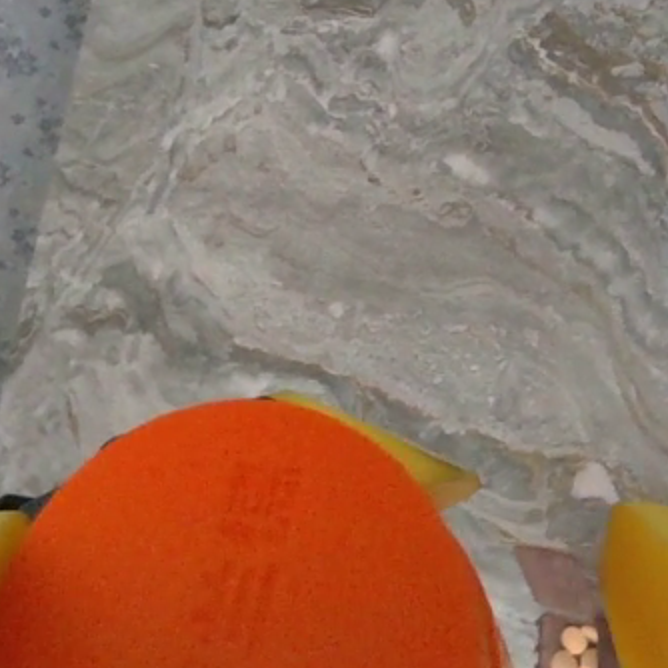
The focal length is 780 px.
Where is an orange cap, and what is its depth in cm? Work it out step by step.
Pixel: (243, 569)
Endpoints: (11, 565), (471, 565)
Size in the image = 471 - 11 = 460 px
Real size ≈ 4.6 cm
Depth = focal length * real size / size in the image = 780 * 4.6 / 460 = 7.8 cm
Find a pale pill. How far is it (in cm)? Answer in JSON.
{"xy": [563, 665], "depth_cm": 32.9}
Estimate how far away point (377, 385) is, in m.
0.444
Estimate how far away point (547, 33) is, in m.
0.429
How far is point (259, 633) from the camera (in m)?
0.070
